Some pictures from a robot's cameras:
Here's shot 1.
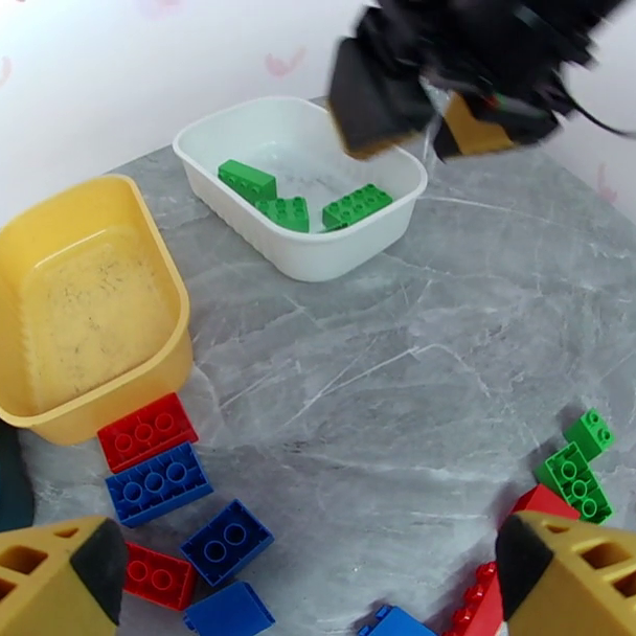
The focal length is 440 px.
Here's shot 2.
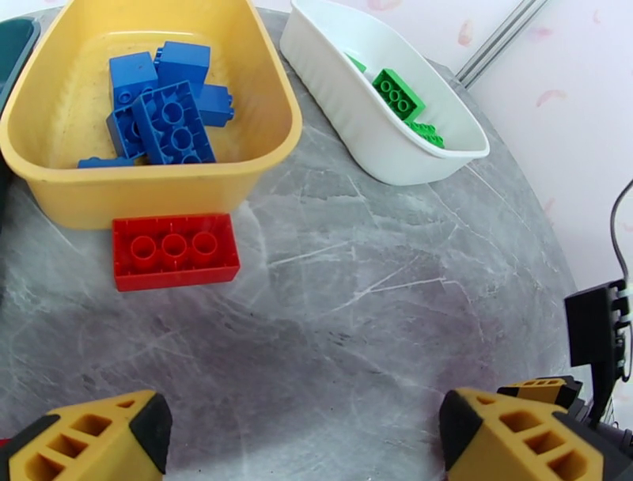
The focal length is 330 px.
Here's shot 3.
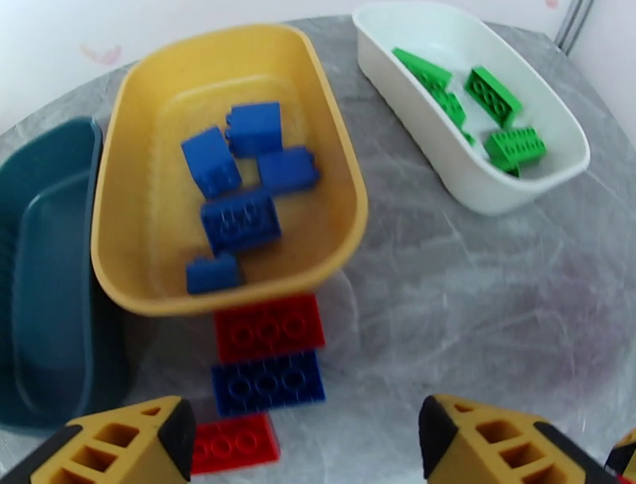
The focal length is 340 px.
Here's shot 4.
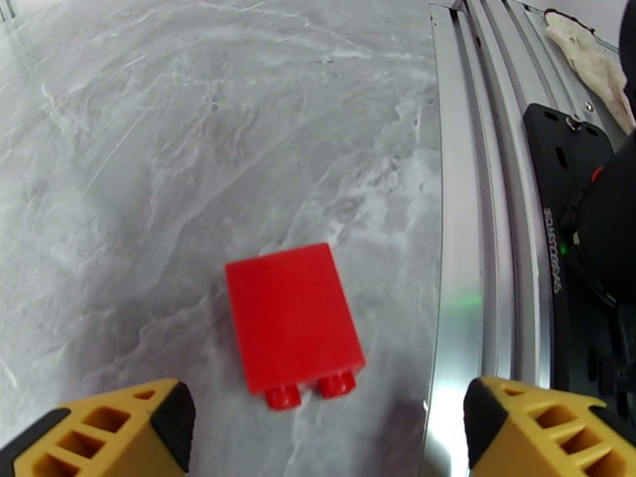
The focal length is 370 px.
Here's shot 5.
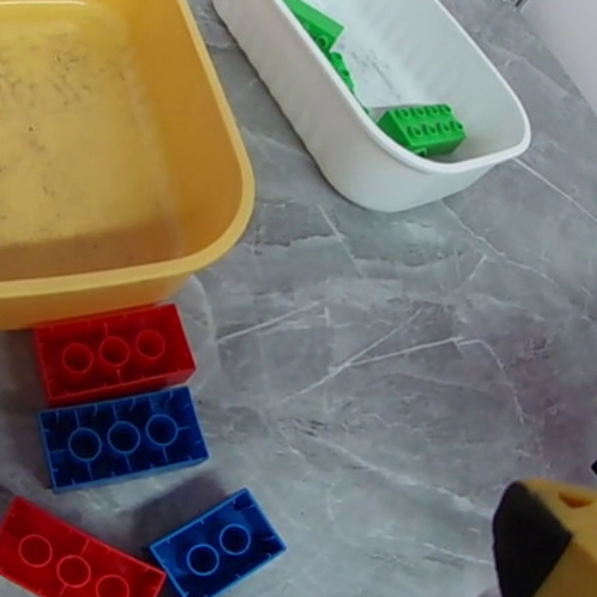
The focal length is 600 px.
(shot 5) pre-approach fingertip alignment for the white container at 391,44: 0.12m right and 0.01m up.
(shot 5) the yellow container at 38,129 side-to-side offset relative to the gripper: 0.11m left.
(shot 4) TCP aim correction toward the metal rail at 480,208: 0.07m right and 0.01m up.
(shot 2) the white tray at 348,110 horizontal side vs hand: Right.
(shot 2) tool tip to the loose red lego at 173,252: 0.11m.
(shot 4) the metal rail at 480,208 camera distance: 0.17m.
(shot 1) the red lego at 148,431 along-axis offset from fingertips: 0.16m.
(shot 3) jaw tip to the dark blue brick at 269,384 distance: 0.10m.
